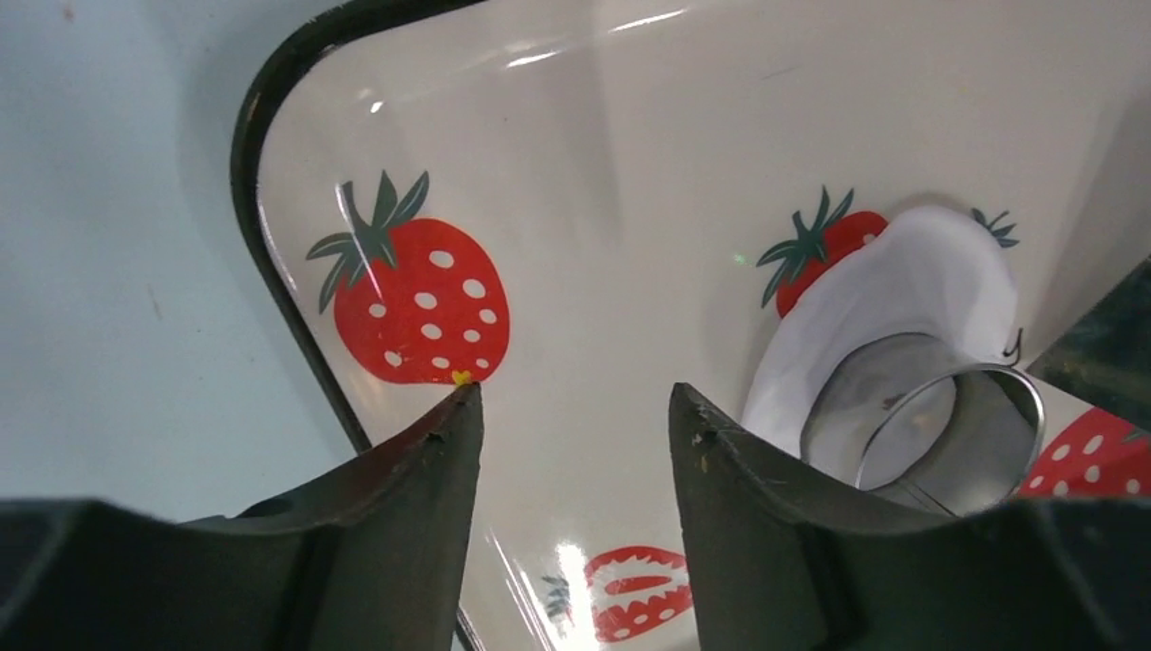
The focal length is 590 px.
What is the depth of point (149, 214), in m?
0.14
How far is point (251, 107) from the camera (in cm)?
14.0
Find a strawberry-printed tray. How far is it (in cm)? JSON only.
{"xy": [557, 183], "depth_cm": 16.1}
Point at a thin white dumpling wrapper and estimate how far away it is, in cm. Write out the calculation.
Position in the image: (925, 281)
Edges: (754, 380), (1004, 262)
Size in the image = √((1004 − 754)² + (380 − 262)²) = 276 px
Physical size ≈ 9.9 cm
Depth = focal length × physical size / size in the image = 590 × 9.9 / 276 = 21.2 cm
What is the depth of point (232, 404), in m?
0.17
